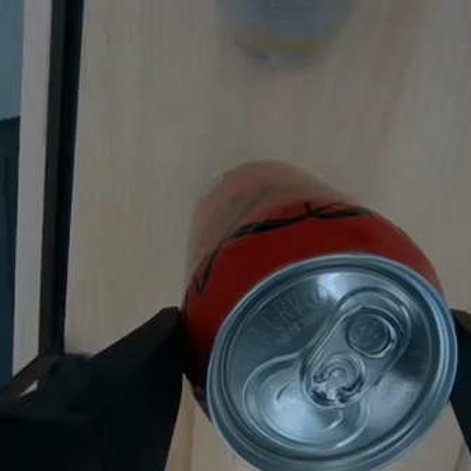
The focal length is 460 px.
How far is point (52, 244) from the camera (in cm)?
20.2
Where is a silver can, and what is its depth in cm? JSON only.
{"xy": [334, 362], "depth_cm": 8.8}
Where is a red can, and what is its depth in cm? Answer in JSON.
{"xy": [303, 265], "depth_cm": 8.1}
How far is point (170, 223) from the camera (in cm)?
20.0
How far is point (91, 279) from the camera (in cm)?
20.2
